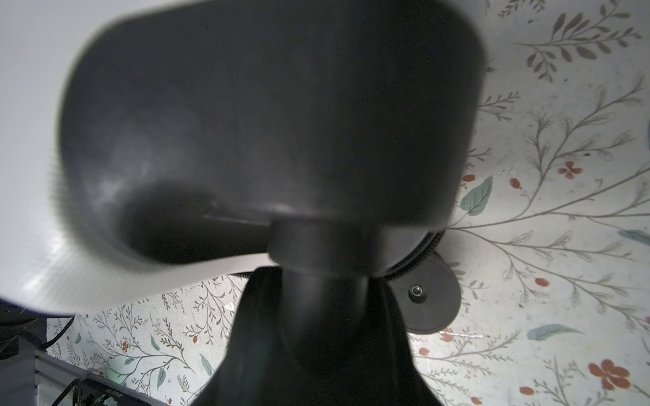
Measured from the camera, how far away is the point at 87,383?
414 millimetres

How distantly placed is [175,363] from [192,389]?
1.62 inches

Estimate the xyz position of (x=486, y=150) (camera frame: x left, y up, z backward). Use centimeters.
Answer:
(-13.1, 4.0, -19.7)

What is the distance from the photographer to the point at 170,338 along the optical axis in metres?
0.342

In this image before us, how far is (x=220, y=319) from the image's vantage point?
30.7 cm

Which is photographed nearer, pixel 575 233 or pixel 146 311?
pixel 575 233

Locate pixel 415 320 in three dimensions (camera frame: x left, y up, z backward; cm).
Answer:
(-7.1, -8.7, -19.3)

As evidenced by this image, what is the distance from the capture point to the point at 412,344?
0.218 m

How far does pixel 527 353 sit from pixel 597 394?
0.040 m

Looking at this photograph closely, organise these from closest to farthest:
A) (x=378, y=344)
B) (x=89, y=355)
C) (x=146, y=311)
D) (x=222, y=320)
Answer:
(x=378, y=344) < (x=222, y=320) < (x=146, y=311) < (x=89, y=355)

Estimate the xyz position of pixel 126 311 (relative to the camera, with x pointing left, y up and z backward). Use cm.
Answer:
(32.4, -16.5, -38.2)

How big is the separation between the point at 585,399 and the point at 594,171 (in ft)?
0.489

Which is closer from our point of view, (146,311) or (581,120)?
(581,120)

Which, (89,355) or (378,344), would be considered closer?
(378,344)

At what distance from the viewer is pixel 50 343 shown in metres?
0.481

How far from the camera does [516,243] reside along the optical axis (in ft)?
0.623

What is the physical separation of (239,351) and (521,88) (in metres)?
0.246

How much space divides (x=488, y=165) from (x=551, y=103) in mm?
57

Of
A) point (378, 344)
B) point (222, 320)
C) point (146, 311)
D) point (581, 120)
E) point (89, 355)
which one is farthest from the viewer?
point (89, 355)

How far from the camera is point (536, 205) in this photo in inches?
7.28

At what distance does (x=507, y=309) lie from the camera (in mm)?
192

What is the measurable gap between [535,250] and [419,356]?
12.4cm

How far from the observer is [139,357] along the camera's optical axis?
1.214ft
